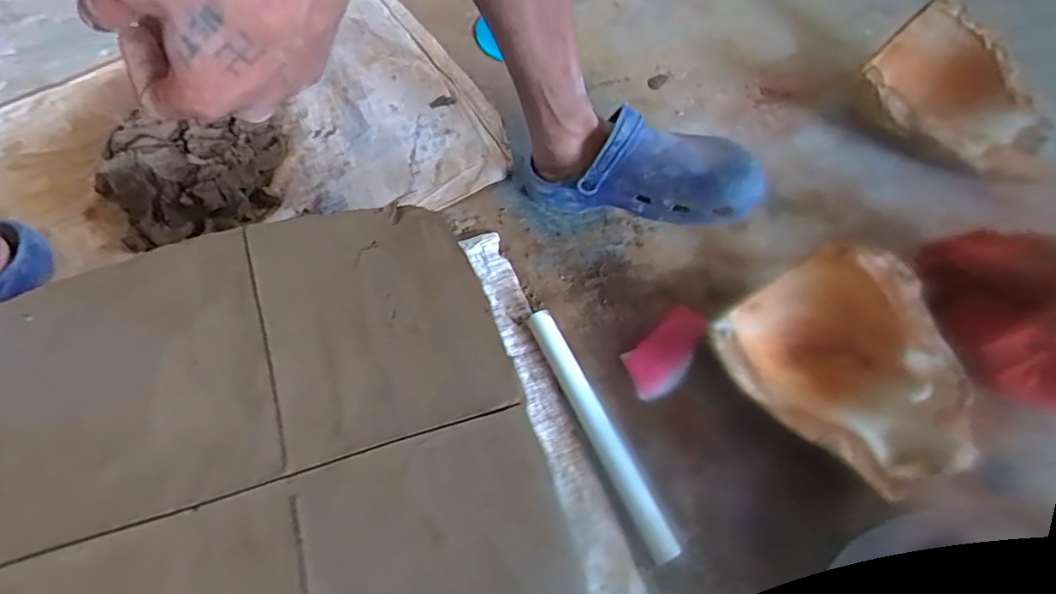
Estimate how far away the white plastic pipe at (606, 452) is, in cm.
55.0
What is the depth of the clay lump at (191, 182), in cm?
63.7
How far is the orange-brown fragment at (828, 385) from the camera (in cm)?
53.6
